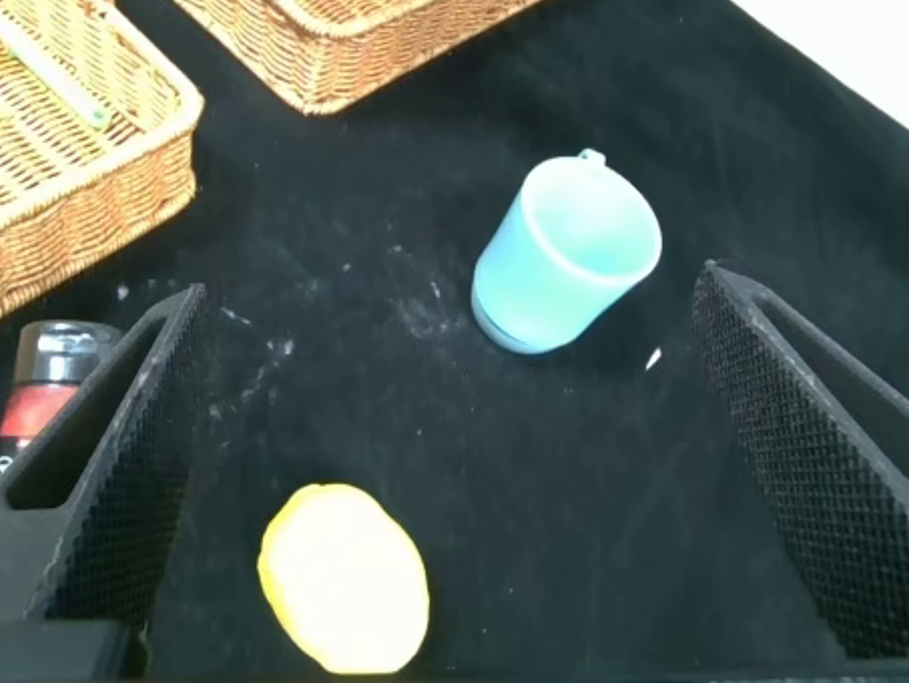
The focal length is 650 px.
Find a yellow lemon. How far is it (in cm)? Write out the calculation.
Position in the image: (346, 577)
Opposite edges: (291, 638), (402, 527)
Apparent size = √((402 - 291)² + (638 - 527)²) = 157 px
True size ≈ 5.9 cm
Distance = focal length × true size / apparent size = 650 × 5.9 / 157 = 24.4 cm
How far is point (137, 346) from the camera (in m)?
0.105
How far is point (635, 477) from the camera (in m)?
0.368
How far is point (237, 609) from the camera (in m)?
0.279
